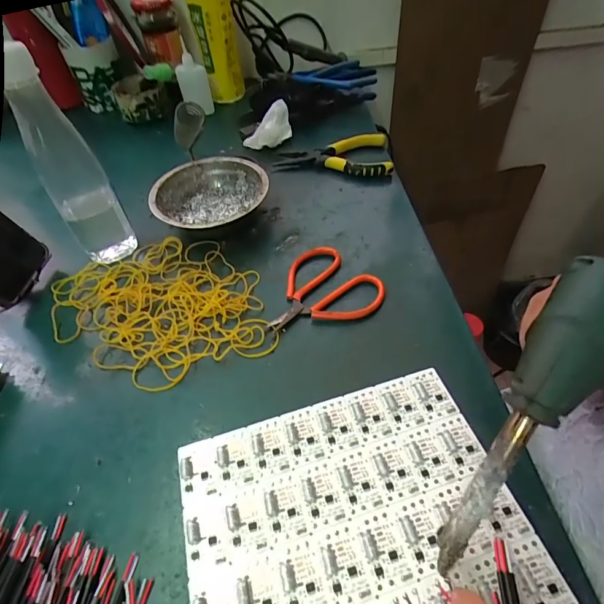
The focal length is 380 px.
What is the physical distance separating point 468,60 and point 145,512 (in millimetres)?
715

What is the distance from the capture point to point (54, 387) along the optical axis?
1.017 feet

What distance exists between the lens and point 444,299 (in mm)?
342

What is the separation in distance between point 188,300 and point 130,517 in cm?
17.8

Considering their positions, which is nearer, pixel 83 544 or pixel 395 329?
pixel 83 544

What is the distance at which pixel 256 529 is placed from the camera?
237 mm

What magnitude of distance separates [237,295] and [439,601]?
265 mm

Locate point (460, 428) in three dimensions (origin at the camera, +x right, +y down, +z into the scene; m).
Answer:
(0.113, 0.090, 0.269)

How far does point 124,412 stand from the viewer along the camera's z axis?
294 millimetres

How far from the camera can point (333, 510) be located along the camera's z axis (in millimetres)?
241

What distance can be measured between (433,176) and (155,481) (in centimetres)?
72.8

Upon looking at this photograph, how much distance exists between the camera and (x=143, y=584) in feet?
0.72

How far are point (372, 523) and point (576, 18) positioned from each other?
31.13 inches

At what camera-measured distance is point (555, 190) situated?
32.03 inches

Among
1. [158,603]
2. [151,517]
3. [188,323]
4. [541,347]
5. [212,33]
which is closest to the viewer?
[541,347]

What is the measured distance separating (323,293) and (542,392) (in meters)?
0.20

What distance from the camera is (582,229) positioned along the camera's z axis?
0.89 m

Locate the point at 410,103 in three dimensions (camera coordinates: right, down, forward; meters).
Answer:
(0.181, -0.330, 0.628)

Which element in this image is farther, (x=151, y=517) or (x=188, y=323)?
(x=188, y=323)

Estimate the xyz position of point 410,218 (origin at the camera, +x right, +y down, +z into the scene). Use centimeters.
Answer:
(11.9, -9.2, 41.4)

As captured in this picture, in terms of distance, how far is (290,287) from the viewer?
1.166ft

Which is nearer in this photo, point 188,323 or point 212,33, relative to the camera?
point 188,323

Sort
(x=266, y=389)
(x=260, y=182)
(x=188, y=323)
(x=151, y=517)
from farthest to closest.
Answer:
1. (x=260, y=182)
2. (x=188, y=323)
3. (x=266, y=389)
4. (x=151, y=517)
